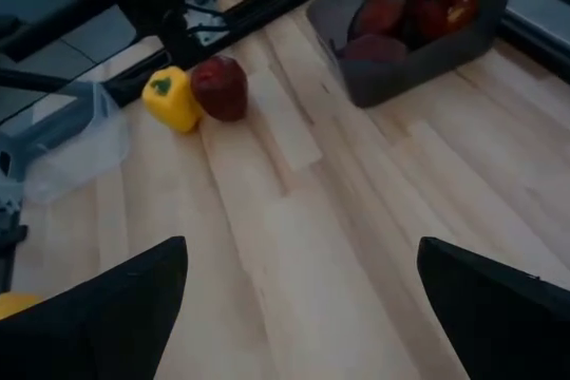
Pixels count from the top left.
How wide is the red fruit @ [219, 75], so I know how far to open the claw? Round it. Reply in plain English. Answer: Approximately 0.07m.
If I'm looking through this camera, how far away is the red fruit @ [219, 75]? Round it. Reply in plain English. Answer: The red fruit @ [219, 75] sits about 0.43m away.
